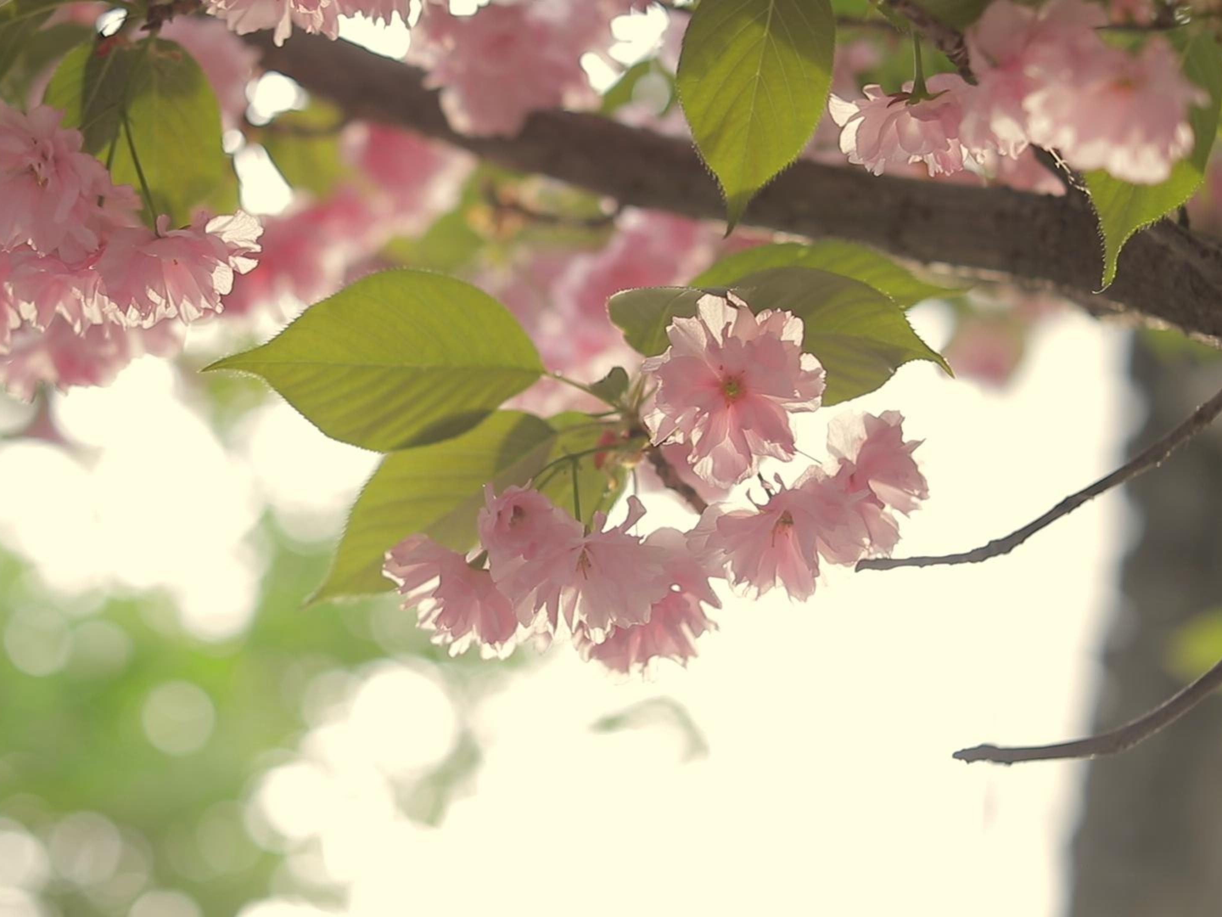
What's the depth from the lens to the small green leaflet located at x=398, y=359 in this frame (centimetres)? 42.5 centimetres
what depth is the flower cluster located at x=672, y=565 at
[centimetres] 40.7 centimetres
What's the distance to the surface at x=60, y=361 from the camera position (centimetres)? 51.2 centimetres
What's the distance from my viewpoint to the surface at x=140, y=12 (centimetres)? 43.6 centimetres
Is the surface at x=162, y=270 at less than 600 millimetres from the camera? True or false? True
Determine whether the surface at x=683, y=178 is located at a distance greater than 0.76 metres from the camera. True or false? False
